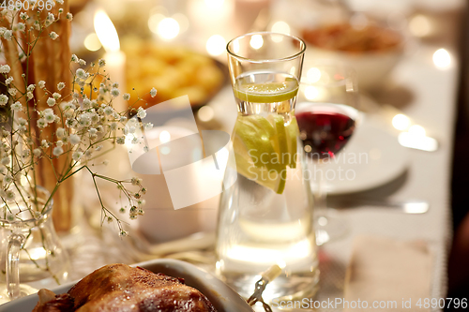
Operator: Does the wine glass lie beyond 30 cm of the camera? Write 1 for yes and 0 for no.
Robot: 1
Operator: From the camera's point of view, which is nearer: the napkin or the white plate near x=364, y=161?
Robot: napkin
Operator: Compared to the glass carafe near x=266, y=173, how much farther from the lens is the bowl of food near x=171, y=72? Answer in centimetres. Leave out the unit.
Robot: 40.2
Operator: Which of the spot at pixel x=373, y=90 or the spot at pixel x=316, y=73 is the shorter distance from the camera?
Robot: spot at pixel x=316, y=73
